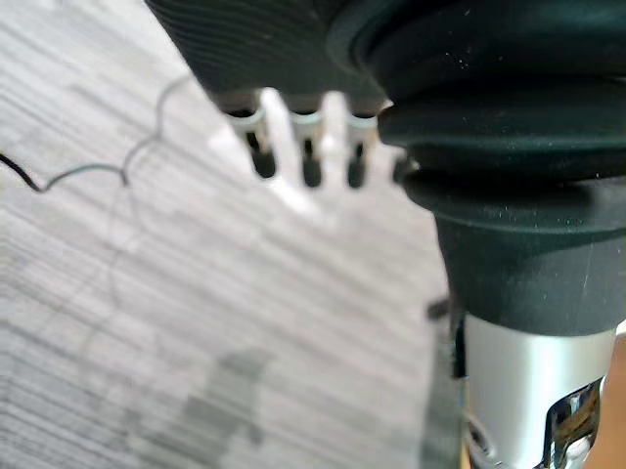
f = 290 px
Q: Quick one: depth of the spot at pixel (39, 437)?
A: 383 millimetres
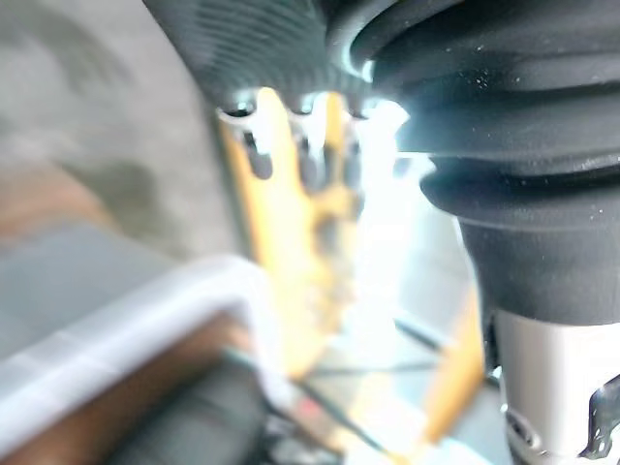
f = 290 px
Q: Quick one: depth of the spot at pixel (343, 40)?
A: 61 millimetres
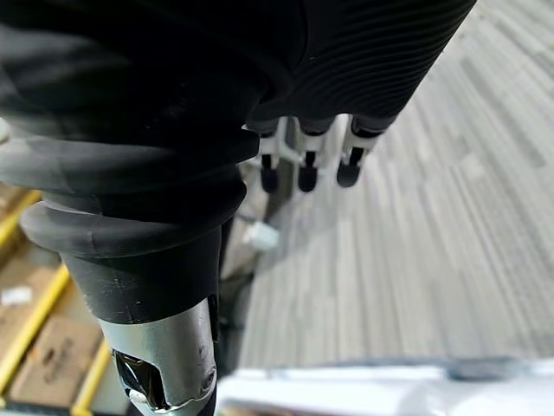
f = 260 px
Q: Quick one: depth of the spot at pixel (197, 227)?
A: 64 millimetres
